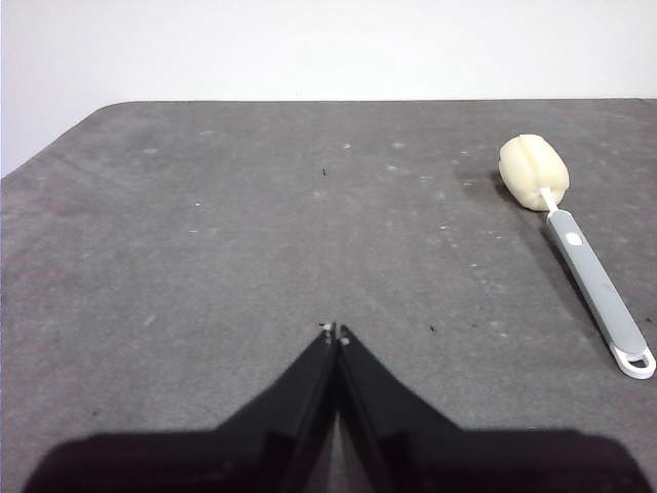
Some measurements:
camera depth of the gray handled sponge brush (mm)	419
